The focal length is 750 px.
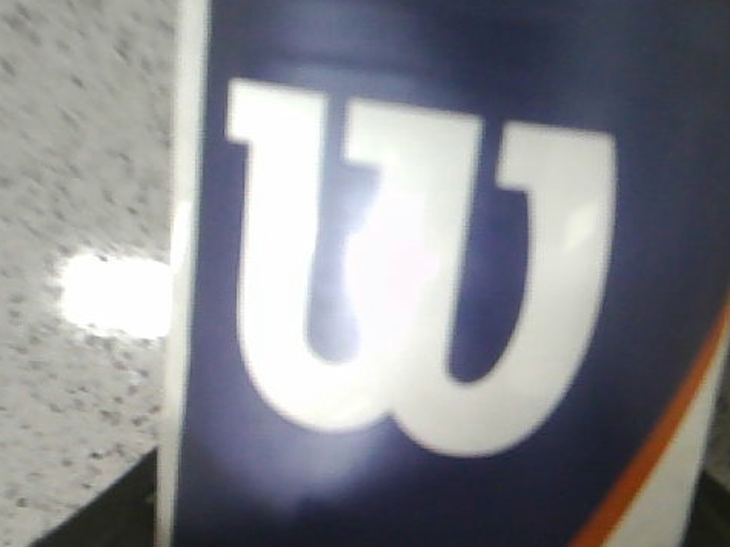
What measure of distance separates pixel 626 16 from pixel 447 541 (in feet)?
0.15

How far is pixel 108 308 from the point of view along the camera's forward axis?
16.2 centimetres

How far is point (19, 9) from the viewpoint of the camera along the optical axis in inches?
6.00

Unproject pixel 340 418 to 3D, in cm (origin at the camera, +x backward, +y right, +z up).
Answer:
(-6.7, -0.2, -1.3)

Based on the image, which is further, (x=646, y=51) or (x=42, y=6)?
(x=42, y=6)

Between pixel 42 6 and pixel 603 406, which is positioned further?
pixel 42 6

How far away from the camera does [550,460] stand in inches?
2.65

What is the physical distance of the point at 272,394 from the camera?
69 millimetres

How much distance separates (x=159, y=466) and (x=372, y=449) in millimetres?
28

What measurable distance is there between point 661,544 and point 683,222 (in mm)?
33

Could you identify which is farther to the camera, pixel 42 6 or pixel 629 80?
pixel 42 6

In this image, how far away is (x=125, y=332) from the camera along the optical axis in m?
0.16

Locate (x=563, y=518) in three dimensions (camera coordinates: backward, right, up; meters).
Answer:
(-0.069, 0.018, -0.023)

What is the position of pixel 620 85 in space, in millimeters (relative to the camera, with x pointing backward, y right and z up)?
(-61, 21, 15)

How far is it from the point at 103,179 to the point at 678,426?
0.405 ft

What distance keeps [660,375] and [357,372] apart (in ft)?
0.09

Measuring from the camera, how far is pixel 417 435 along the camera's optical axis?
0.07 meters

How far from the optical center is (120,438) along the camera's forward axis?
16.8 cm

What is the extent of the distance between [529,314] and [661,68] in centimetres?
2.3

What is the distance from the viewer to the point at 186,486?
0.08m

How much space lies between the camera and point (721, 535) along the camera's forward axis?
75 millimetres
